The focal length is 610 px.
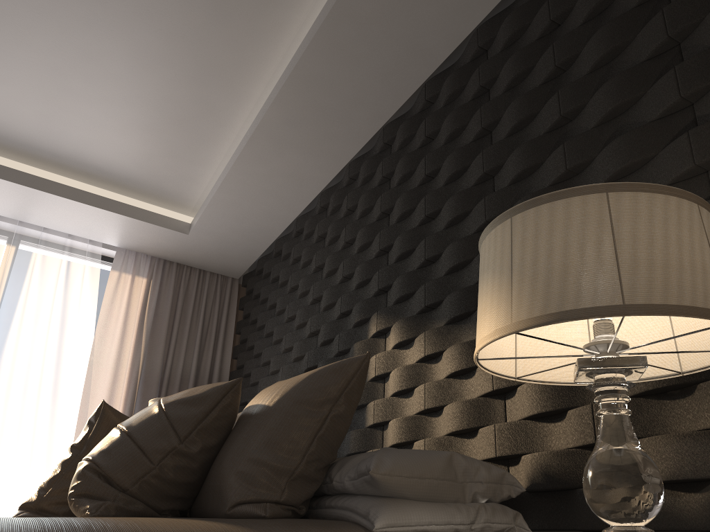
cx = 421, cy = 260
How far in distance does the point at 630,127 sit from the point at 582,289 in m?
0.97

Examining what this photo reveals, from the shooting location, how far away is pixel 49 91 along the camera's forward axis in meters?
3.18

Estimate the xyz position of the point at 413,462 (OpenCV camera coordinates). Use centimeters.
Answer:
(-2, 53, 159)

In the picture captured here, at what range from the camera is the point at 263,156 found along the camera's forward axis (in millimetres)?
3408

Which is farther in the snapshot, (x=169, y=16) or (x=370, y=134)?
(x=370, y=134)

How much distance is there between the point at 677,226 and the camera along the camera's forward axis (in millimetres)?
940

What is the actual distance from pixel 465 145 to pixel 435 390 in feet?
3.14

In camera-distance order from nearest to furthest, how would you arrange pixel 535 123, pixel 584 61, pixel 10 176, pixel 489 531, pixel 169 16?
1. pixel 489 531
2. pixel 584 61
3. pixel 535 123
4. pixel 169 16
5. pixel 10 176

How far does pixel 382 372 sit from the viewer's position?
2578mm

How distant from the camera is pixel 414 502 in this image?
1.52 meters

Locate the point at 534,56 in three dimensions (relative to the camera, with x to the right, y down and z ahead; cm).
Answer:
(40, -72, 214)

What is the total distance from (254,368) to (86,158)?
1719mm

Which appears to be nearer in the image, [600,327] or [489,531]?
[600,327]

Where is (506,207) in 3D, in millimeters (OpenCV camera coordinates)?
(290, -180, 2093)

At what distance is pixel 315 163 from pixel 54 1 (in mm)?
1411

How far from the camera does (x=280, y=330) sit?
3872 millimetres

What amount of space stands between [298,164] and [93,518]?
94.8 inches

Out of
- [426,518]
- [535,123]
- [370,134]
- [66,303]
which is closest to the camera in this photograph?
[426,518]

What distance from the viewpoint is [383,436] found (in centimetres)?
253

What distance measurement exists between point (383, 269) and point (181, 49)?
1.43 meters

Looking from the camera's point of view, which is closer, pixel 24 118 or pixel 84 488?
pixel 84 488

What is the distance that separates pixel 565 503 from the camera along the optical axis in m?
1.61

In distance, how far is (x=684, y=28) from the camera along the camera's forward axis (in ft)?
5.20
